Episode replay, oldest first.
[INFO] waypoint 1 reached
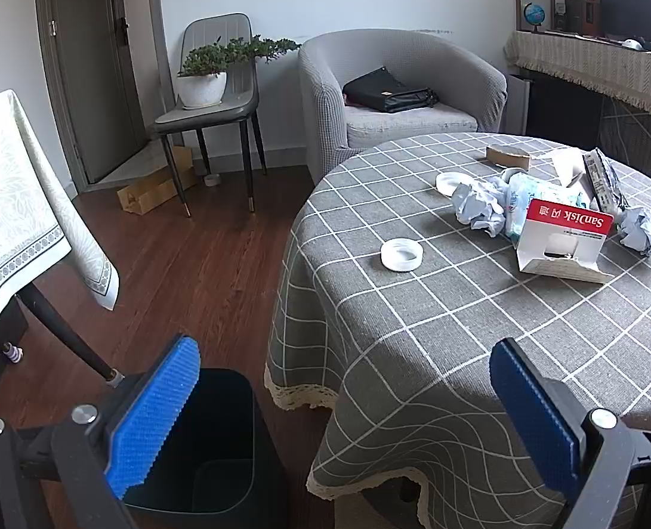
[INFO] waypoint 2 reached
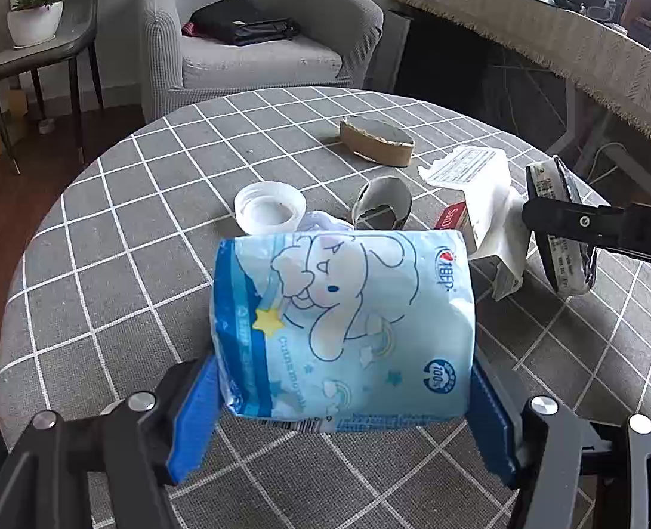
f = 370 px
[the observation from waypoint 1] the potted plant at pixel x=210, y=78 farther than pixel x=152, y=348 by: 36.9 centimetres
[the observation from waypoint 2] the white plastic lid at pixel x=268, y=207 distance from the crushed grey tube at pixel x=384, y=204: 7.3 centimetres
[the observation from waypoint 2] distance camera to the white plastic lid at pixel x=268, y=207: 21.1 centimetres
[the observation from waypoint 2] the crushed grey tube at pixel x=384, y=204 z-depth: 23.0 centimetres
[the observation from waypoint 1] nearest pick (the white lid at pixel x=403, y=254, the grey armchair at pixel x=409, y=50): the white lid
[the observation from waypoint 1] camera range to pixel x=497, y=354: 10.2 centimetres
